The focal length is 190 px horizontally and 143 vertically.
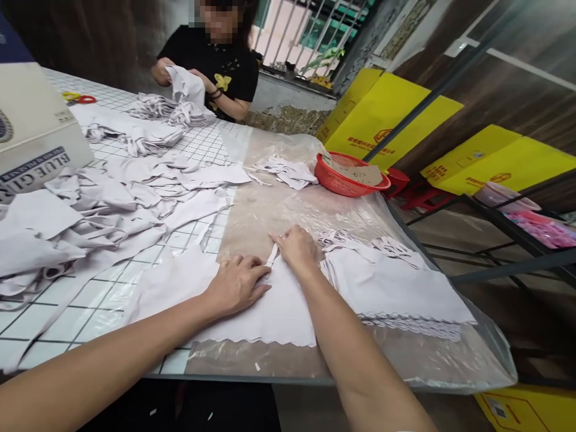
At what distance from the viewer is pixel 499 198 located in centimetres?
134.8

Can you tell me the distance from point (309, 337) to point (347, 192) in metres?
0.628

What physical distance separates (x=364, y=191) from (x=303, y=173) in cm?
25.1

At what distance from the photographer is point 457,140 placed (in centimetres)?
213.7

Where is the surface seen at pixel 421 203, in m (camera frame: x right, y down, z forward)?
(1.573, -0.197, 2.594)

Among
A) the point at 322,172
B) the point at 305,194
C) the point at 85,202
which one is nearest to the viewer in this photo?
the point at 85,202

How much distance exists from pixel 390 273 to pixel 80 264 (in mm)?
565

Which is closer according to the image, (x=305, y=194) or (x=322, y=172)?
(x=305, y=194)

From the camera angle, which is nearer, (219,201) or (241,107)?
(219,201)

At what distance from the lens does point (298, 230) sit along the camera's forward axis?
431 mm

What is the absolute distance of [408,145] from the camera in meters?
1.815

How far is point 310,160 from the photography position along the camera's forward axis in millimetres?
844

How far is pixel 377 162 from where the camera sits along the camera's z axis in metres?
1.740

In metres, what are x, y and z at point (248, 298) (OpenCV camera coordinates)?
(-0.064, 0.173, 0.293)

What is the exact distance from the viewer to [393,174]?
2.014m

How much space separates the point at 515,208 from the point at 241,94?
1.767 metres

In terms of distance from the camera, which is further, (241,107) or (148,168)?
(241,107)

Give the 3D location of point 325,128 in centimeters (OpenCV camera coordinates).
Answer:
(31.0, -100.1, 172.7)

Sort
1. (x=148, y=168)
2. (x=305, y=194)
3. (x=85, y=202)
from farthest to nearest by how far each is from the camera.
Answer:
1. (x=305, y=194)
2. (x=148, y=168)
3. (x=85, y=202)

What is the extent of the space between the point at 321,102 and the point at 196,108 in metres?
1.307

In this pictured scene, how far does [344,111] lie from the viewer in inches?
59.13

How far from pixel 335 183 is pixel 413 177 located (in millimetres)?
2191

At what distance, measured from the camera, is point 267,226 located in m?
0.471
